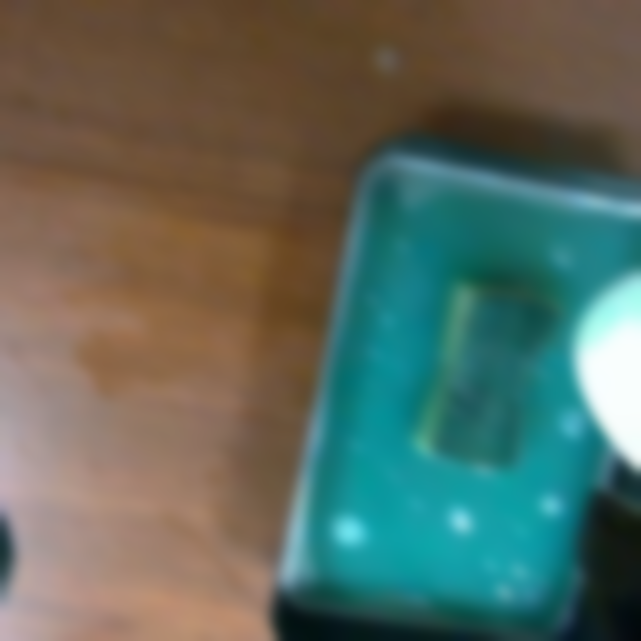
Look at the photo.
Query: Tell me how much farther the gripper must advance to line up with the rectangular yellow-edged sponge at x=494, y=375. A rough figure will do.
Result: Roughly 18 cm
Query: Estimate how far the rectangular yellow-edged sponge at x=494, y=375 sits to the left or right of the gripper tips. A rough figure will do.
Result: Right: 10 cm
